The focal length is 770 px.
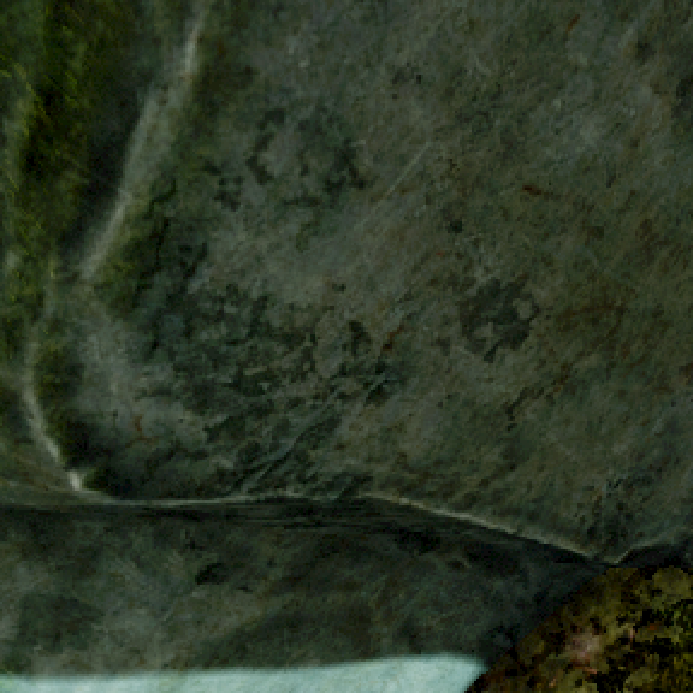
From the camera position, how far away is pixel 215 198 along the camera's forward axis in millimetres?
1017

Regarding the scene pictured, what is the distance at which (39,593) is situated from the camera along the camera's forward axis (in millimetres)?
1617

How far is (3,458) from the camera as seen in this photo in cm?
111

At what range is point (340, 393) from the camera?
1.22 m

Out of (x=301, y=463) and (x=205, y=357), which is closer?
(x=205, y=357)

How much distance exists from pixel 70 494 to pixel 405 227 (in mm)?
618

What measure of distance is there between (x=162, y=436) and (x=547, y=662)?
1581mm

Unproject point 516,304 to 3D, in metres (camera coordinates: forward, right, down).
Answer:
(1.27, 0.28, -0.06)

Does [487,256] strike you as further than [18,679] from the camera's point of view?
No

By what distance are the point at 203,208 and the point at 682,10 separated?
74cm

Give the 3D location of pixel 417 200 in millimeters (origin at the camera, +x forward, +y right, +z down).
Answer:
(1110, 103, -193)

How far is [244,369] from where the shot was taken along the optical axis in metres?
1.14

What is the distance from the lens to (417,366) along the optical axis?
125 centimetres

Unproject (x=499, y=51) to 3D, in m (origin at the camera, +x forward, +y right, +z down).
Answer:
(1.06, 0.20, -0.37)

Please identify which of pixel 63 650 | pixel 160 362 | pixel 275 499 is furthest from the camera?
pixel 63 650

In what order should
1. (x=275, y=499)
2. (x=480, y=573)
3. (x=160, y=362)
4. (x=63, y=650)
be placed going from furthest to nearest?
(x=480, y=573), (x=63, y=650), (x=275, y=499), (x=160, y=362)

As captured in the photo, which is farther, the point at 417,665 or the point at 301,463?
the point at 417,665

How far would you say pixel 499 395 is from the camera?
1357mm

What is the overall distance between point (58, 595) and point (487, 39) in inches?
53.1

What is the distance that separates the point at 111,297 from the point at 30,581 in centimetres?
85

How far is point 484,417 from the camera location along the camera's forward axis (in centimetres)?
137

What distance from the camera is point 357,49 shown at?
99cm

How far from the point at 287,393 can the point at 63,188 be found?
405 mm
